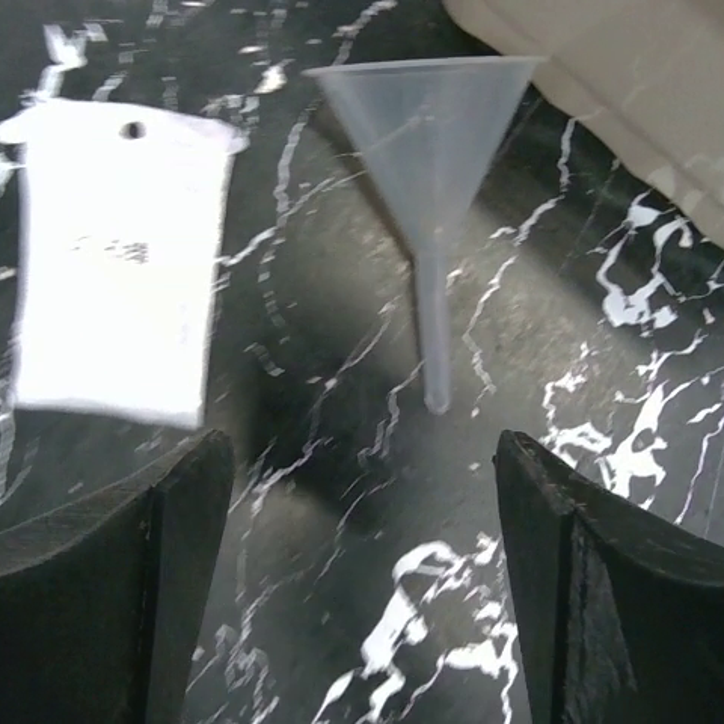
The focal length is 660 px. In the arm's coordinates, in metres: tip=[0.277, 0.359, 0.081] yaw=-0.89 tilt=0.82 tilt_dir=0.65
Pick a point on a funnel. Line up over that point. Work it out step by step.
Funnel: at (423, 109)
Going straight down, the gripper lands at: (362, 412)
Gap right in the picture ≈ 0.019 m
Gap up in the picture ≈ 0.094 m
Picture right, in the arm's axes = (cos(yaw), sin(yaw)) = (cos(-0.89), sin(-0.89)) = (0.629, -0.777)
Picture up, in the arm's axes = (-sin(yaw), cos(yaw)) = (0.777, 0.629)
Move = gap right * picture right + gap up * picture up = 0.019 * (0.629, -0.777) + 0.094 * (0.777, 0.629) = (0.085, 0.044) m
Target = tip + move = (0.277, 0.359) + (0.085, 0.044) = (0.362, 0.403) m
Length of the move = sqrt(0.085^2 + 0.044^2) = 0.096 m
Lined up to begin with (within 0.02 m)? 0.096 >= 0.02, so no
